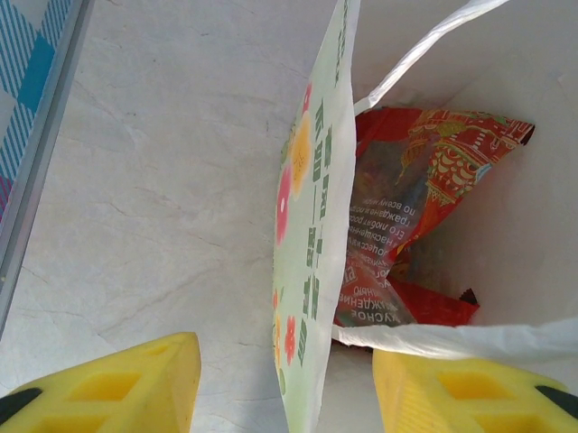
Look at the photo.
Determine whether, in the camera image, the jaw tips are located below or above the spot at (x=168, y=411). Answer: The jaw tips appear above the spot at (x=168, y=411) in the camera image.
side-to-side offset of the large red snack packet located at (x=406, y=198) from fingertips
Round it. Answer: Roughly 3 in right.
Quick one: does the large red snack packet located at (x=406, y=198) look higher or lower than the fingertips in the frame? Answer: In the frame, the large red snack packet located at (x=406, y=198) appears higher than the fingertips.
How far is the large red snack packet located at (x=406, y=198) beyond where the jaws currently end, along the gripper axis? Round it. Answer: Looks like 5 in.
